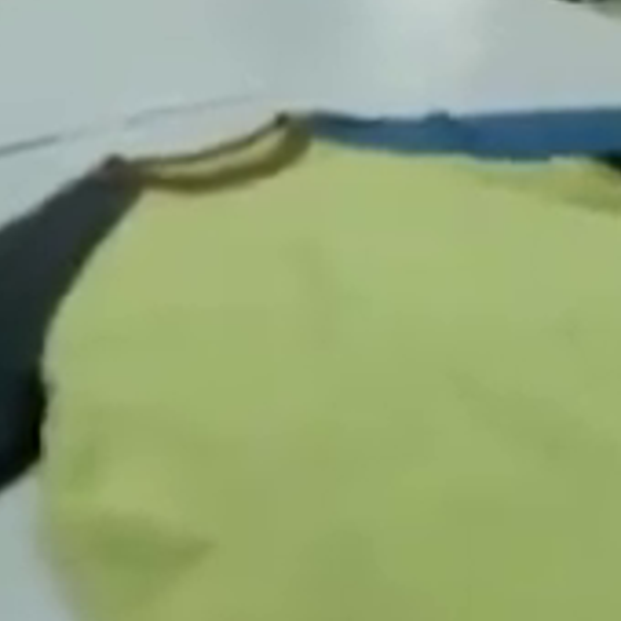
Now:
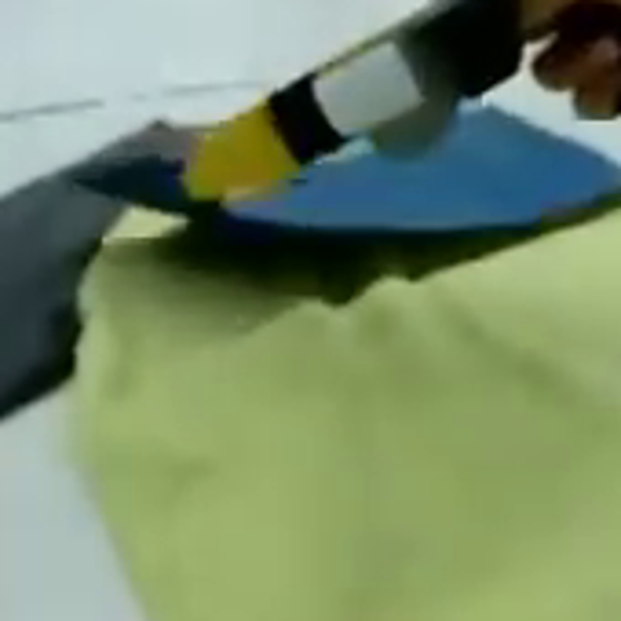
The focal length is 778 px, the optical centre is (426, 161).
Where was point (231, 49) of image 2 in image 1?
[190, 66]
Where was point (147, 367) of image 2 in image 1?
[123, 437]
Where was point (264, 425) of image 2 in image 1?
[248, 489]
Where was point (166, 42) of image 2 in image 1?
[124, 62]
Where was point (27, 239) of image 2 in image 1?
out of view
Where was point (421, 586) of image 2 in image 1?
out of view
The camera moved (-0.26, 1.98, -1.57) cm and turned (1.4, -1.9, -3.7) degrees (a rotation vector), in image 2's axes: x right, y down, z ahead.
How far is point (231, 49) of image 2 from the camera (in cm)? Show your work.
Match in image 1: (190, 66)
Lens distortion: too large to triangulate
Depth ≈ 62.9 cm
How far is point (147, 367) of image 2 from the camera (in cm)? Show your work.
Match in image 1: (123, 437)
Lens distortion: too large to triangulate
Depth ≈ 25.9 cm
